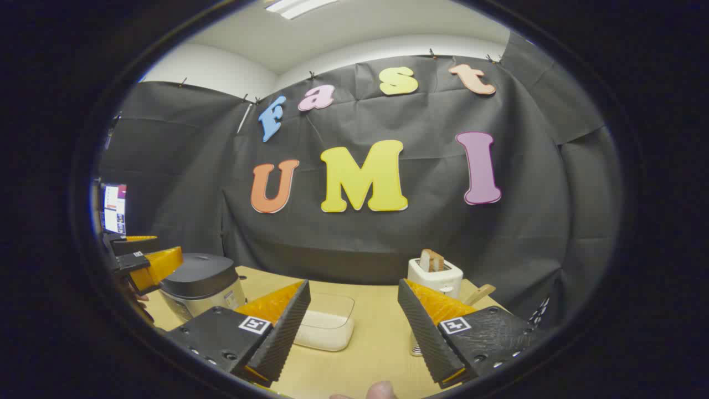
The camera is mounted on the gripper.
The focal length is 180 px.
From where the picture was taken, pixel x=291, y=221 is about 32 inches away.
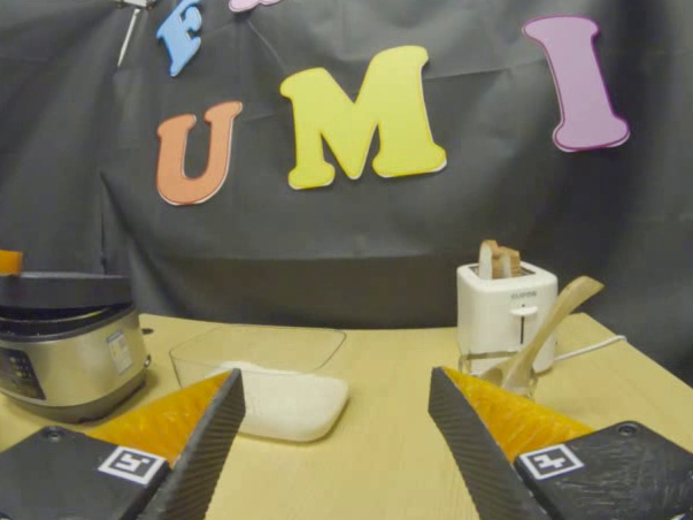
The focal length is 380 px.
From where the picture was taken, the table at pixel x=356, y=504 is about 10 inches away.
